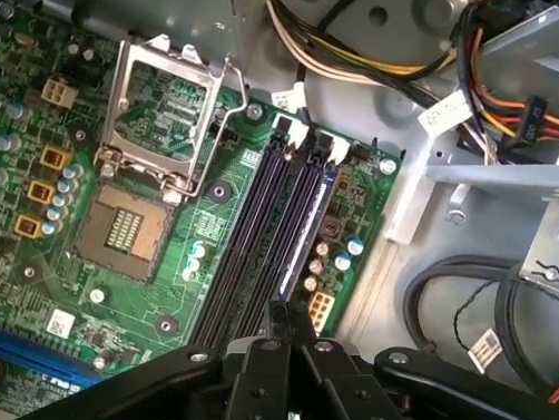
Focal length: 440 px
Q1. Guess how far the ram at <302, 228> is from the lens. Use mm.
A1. 218 mm

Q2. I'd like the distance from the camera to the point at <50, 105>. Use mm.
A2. 211 mm

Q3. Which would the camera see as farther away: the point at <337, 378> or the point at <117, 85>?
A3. the point at <117, 85>

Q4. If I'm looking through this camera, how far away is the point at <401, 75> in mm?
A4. 220 mm

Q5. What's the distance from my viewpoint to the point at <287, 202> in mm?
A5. 218 mm

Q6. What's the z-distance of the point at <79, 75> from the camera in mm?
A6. 206 mm

